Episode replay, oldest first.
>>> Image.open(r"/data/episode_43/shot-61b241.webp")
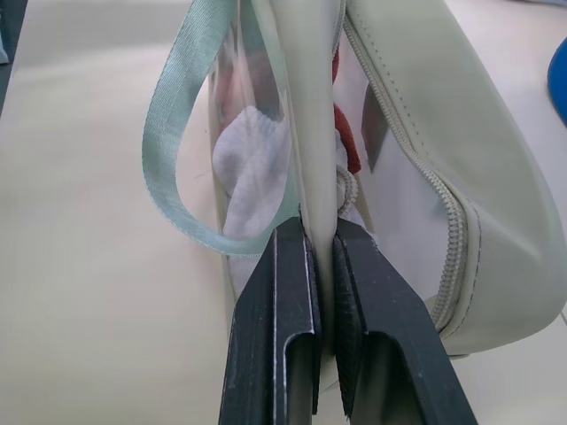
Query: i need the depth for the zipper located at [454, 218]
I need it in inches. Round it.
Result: Roughly 3 inches.
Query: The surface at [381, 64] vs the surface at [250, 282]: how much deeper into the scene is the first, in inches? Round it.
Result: Looks like 2 inches.
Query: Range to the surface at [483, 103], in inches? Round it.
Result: About 4 inches from the camera.
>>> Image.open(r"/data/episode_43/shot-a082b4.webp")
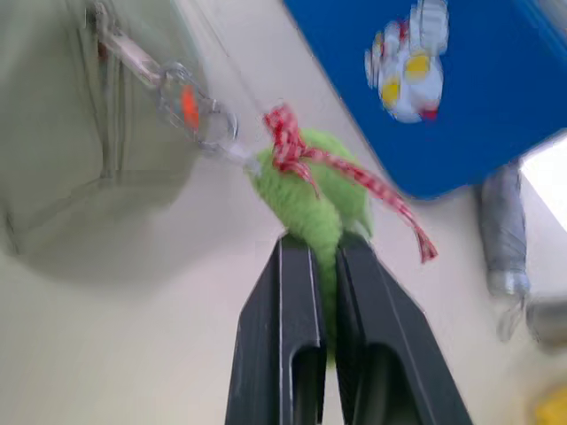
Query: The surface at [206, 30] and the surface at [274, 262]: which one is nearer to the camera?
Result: The closer one is the surface at [274, 262].
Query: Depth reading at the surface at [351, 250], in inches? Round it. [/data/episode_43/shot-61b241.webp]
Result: 3 inches.
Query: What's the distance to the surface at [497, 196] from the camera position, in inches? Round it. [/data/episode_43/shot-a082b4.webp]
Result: 15 inches or so.
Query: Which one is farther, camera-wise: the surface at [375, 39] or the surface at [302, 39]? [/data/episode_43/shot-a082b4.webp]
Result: The surface at [302, 39] sits farther back.
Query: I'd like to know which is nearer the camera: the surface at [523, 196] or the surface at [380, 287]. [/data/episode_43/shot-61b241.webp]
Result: The surface at [380, 287] is closest.
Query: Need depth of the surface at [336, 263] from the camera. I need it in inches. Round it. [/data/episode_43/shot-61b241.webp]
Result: 3 inches from the camera.
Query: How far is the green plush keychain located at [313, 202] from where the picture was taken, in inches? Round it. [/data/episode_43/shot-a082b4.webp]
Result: It's 3 inches away.
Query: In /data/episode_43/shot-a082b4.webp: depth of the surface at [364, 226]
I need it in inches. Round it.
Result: 4 inches, roughly.
